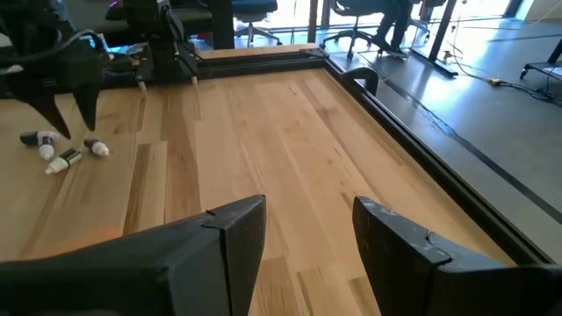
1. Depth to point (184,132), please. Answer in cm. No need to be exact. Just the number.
48
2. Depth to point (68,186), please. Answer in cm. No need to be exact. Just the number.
37
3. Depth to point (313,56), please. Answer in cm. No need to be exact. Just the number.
71
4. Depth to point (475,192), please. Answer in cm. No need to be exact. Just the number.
36
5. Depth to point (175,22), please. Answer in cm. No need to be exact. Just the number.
57
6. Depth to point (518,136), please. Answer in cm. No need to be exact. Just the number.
202
